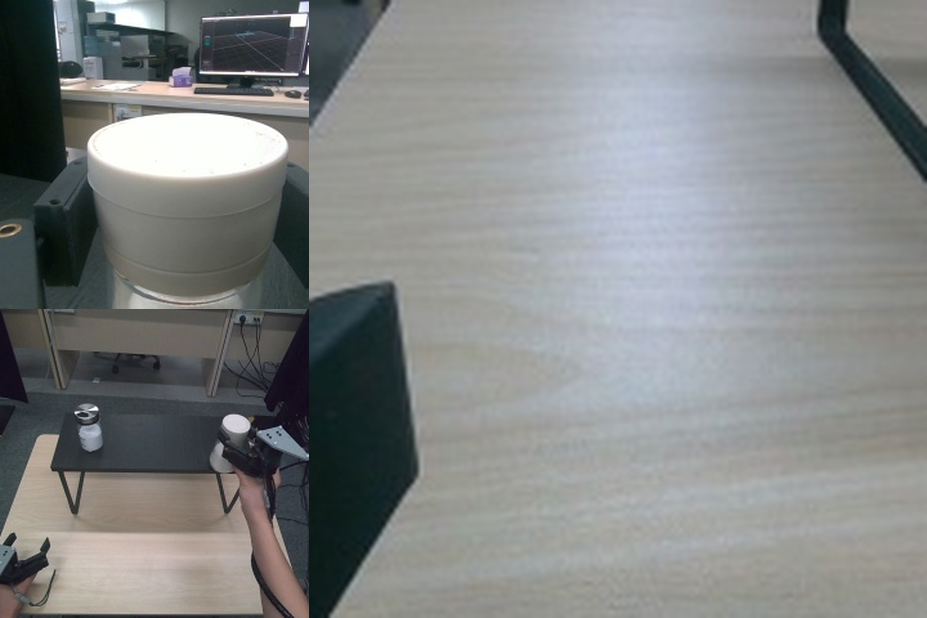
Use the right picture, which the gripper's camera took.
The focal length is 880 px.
- At what distance from the camera does the pale tabletop located at (737, 367) appear in meters?
- 0.184 metres.
- Is it the case that the surface at (375, 1) lies farther from the camera than the surface at (339, 279)? Write 1 for yes and 0 for no.
- 1
- How far from the pale tabletop located at (737, 367) is the surface at (554, 530) in meters?
- 0.054 metres.
- Give me the depth of the surface at (554, 530). Give it in meters.
- 0.150 metres.
- what's the real distance the surface at (538, 465) to the surface at (754, 225)
Give it in meters.
- 0.100 metres.
- The surface at (754, 225) or the surface at (486, 449): which one is farther away from the camera?
- The surface at (754, 225).
- In this photo, does the surface at (697, 449) lie less than 0.3 metres from the point the shot was taken from? Write 1 for yes and 0 for no.
- 1
- How far does the surface at (538, 465) lie from the point of view of this shot in meters?
- 0.162 metres.
